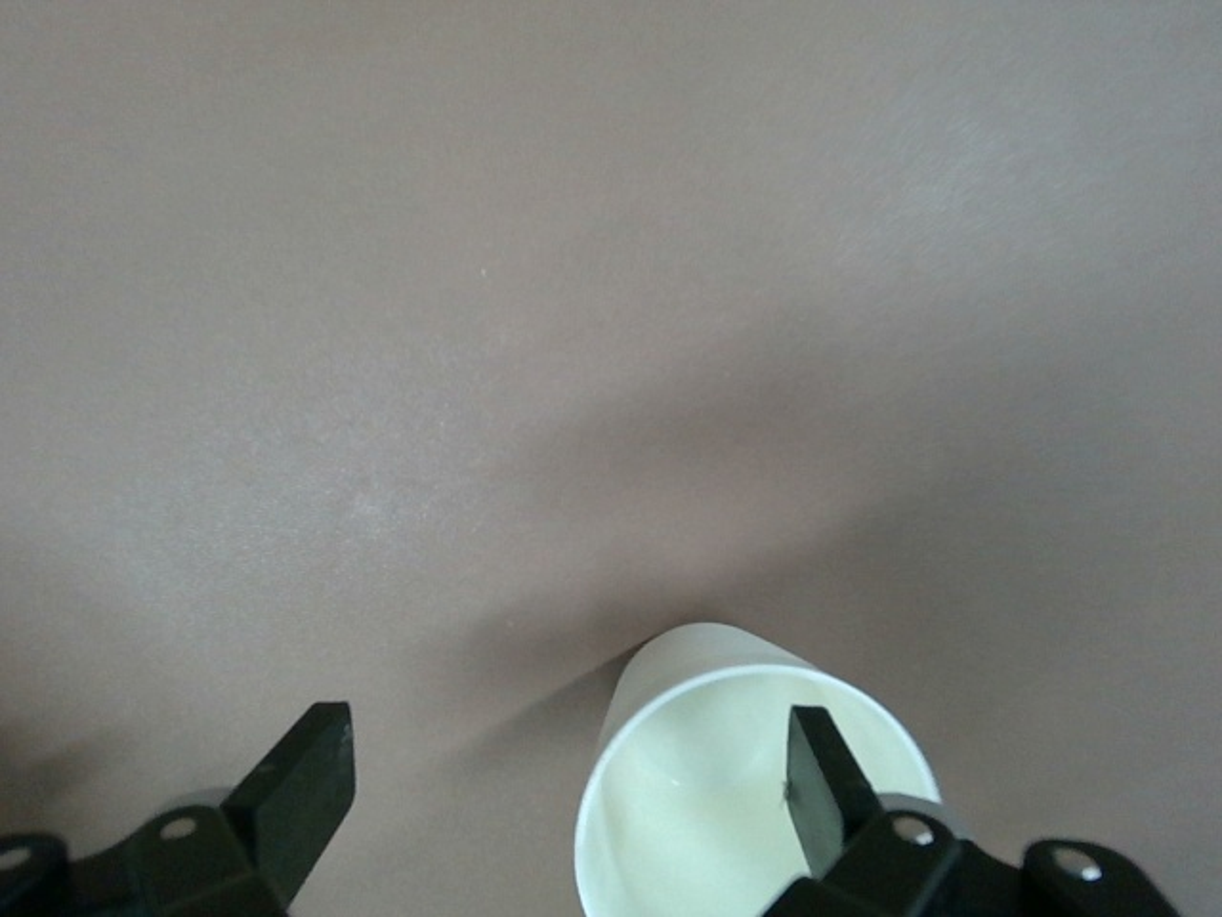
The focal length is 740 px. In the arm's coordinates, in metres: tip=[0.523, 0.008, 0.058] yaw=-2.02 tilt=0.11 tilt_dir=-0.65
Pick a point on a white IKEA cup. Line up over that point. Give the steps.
White IKEA cup: pixel (715, 707)
Spot straight below the gripper: (580, 669)
Gap right in the image ≈ 0.042 m
Gap up in the image ≈ -0.013 m
Image right, in the arm's axes = (cos(yaw), sin(yaw)) = (cos(-2.02), sin(-2.02)) = (-0.434, -0.901)
Image up, in the arm's axes = (-sin(yaw), cos(yaw)) = (0.901, -0.434)
Move = gap right × image right + gap up × image up = 0.042 × (-0.434, -0.901) + (-0.013) × (0.901, -0.434) = (-0.030, -0.032) m
New position = tip + move = (0.523, 0.008) + (-0.030, -0.032) = (0.493, -0.024) m
Distance to move = √((-0.030)² + (-0.032)²) = 0.044 m
Lined up to begin with (within 0.02 m)? 0.044 ≥ 0.02, so no
